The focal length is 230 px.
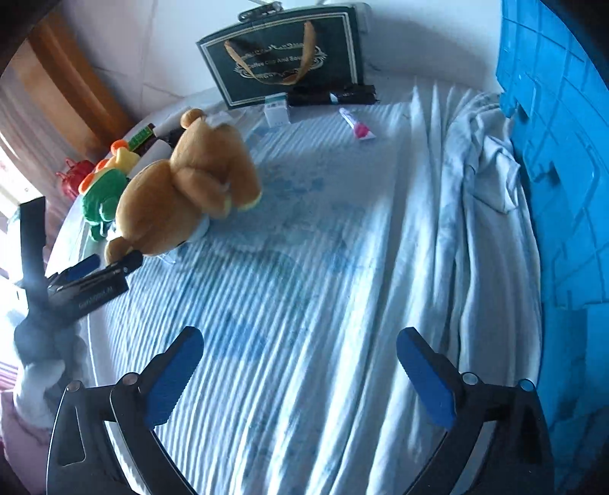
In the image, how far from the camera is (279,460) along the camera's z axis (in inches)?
5.58

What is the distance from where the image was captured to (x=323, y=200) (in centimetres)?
23.9

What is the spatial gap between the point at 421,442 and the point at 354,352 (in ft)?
0.312

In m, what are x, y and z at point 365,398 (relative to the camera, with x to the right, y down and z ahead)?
(0.048, 0.103, 0.149)

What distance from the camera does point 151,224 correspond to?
0.615 ft

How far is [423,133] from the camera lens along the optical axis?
0.782ft

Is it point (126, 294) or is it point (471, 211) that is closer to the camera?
point (471, 211)

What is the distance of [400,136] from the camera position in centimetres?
25.4

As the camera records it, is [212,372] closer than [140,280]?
Yes

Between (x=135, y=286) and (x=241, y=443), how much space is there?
0.231m

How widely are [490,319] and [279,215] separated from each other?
0.226 meters

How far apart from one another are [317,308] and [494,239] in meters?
0.186

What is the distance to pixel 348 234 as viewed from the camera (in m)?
0.215

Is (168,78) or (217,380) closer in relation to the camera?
(217,380)

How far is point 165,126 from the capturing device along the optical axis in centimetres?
37.8

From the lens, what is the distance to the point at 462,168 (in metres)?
0.184

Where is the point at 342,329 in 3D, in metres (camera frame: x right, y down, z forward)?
(0.033, 0.055, 0.179)

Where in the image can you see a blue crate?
[563,152]
